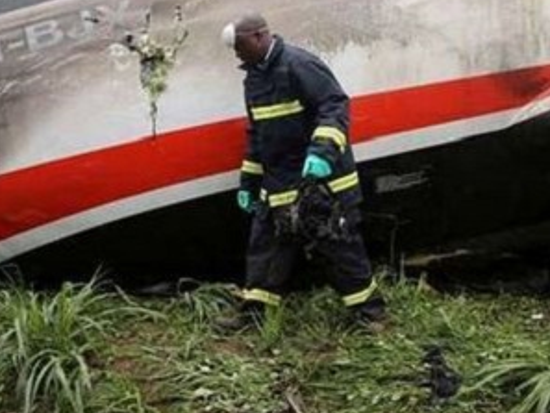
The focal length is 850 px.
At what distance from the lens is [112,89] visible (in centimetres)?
505

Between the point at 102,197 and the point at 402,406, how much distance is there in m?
2.18

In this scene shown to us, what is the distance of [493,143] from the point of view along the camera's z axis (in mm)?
4934

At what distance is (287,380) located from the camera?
4100mm

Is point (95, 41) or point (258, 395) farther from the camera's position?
point (95, 41)

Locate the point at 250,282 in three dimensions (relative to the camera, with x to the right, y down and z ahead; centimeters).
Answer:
(-13, 41, 477)

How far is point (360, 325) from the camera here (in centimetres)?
462

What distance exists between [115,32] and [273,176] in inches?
57.9

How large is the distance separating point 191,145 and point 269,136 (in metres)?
0.53

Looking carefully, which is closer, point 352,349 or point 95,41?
point 352,349

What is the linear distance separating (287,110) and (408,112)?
0.76 metres

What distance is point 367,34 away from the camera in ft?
16.4

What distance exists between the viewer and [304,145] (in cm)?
467

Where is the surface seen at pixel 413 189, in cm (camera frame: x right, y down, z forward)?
(82, -10, 502)

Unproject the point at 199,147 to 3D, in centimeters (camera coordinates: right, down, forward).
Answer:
(-44, -35, 495)

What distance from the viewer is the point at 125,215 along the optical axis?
502cm

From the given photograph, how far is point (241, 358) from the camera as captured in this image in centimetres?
435

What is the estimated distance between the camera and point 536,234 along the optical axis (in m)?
5.32

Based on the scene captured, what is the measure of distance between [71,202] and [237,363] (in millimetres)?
1496

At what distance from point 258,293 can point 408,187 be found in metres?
1.09
